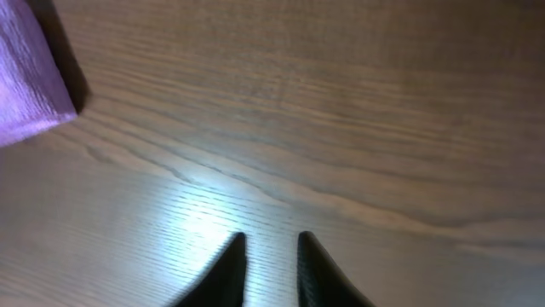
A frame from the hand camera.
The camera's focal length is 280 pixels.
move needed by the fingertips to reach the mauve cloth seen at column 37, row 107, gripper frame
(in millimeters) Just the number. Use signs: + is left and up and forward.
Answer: (+197, +10, +151)
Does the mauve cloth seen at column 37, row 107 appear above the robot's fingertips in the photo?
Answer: yes
